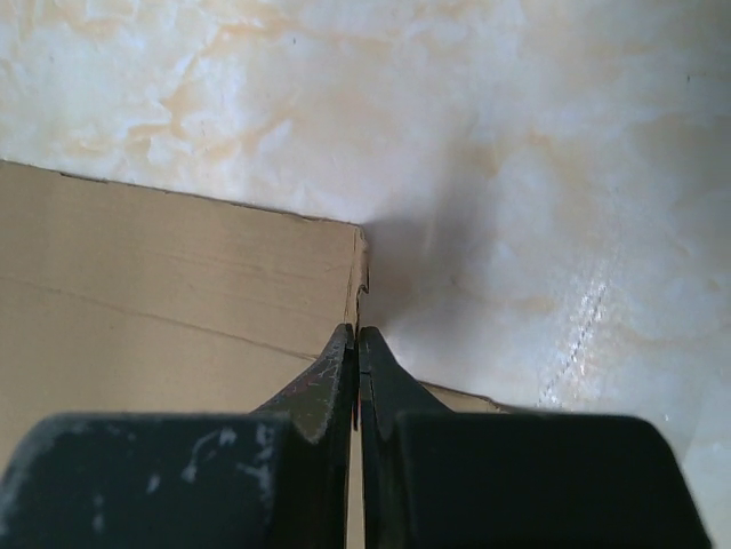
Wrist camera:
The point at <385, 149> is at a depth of 6.7 inches.
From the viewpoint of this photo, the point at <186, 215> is 7.8 inches away.
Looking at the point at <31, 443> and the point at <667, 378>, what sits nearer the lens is the point at <31, 443>.
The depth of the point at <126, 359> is 8.8 inches.
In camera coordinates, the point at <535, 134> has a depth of 6.2 inches.
